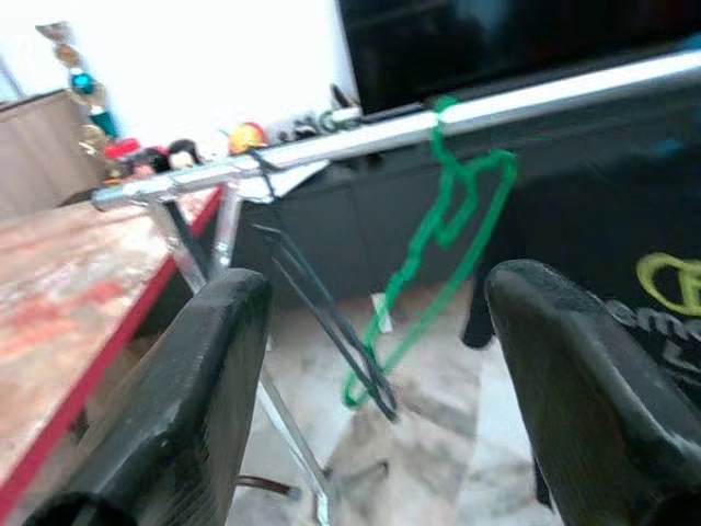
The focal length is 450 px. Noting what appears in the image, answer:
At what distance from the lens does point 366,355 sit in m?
0.394

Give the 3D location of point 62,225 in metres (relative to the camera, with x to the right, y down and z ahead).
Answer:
(-0.518, -0.067, 0.786)

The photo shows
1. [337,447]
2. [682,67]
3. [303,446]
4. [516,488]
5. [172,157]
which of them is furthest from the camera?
[172,157]

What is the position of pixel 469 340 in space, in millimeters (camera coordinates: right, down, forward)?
(170, 116, 672)

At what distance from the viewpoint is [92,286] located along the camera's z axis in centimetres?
55.2

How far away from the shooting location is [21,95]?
1.310 m

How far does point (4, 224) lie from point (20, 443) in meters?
0.713

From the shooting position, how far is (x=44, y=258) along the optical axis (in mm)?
672

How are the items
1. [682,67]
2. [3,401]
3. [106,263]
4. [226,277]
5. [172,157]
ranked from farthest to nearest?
[172,157]
[106,263]
[3,401]
[682,67]
[226,277]

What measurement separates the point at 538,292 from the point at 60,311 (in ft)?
1.887

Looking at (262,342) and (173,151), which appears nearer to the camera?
(262,342)

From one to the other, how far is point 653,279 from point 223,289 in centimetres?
46.8

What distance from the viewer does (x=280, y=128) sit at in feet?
4.443

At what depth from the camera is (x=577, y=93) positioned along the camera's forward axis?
0.346m

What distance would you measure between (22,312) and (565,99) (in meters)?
0.625

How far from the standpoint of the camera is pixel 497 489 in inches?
36.87

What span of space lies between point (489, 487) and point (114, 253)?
33.53 inches

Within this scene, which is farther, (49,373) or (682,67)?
(49,373)

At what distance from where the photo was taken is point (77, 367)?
16.35 inches

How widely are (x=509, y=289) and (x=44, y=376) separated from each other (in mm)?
467

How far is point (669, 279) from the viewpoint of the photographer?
421mm

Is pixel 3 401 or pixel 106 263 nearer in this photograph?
pixel 3 401

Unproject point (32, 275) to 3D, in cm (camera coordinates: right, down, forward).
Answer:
(-45.5, 1.8, 62.5)
